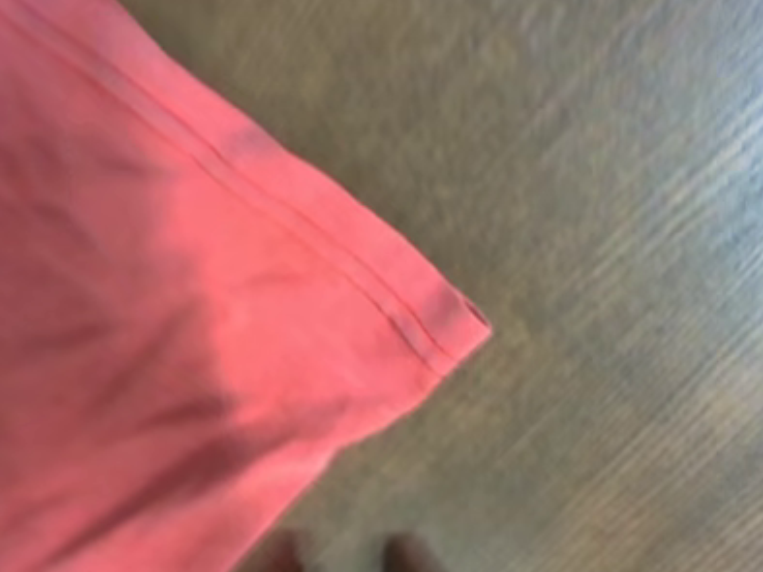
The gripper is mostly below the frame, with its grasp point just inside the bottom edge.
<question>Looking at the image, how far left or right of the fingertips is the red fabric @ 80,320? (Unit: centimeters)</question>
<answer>Left: 8.2 centimeters</answer>
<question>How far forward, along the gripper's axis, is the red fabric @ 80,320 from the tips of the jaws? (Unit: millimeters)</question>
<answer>Around 108 millimeters</answer>
